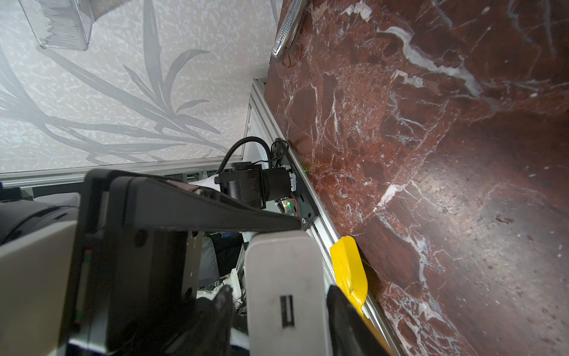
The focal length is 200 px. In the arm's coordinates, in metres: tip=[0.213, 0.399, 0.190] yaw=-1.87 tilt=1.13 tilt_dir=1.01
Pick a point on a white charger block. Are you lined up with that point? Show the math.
White charger block: pixel (287, 319)
Where the gripper would land if it went straight down: (469, 221)
Offset right in the image ≈ 0.017 m (measured parallel to the ground, though from here the point appears left of the landing spot)
Offset up in the image ≈ 0.004 m
Image right, in the arm's axes = (cos(yaw), sin(yaw)) = (cos(-1.87), sin(-1.87)) = (-0.295, -0.956)
Image up, in the arm's axes = (-sin(yaw), cos(yaw)) = (0.956, -0.295)
Move = offset right × image right + offset up × image up = 0.017 × (-0.295, -0.956) + 0.004 × (0.956, -0.295) = (-0.001, -0.017) m
Target = tip + move = (0.213, 0.399) + (-0.001, -0.017) = (0.212, 0.382) m
Distance to move = √((-0.001)² + (-0.017)²) = 0.017 m
Lined up (within 0.02 m)? 0.017 < 0.02, so yes
